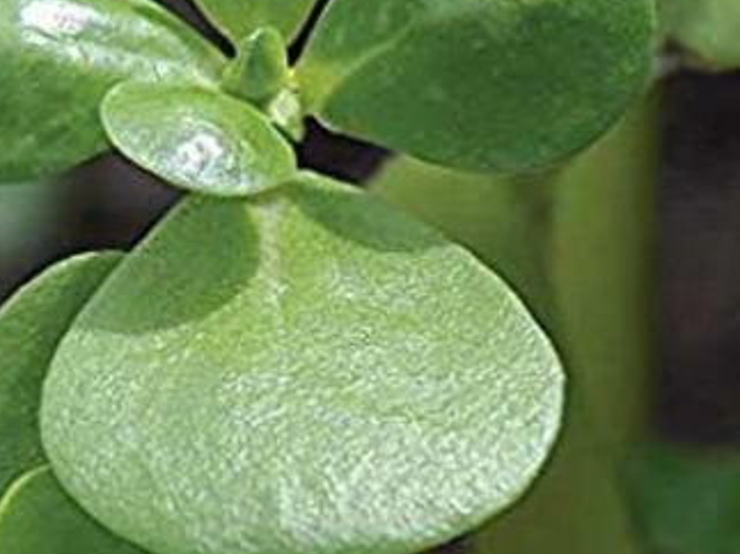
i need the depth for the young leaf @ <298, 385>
8.8 in.
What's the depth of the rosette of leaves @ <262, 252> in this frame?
9.3 in.
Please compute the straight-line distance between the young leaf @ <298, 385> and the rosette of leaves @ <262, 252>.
0.5 in.
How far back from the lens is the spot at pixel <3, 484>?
9.5 in.
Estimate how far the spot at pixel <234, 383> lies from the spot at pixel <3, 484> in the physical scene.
0.8 in.
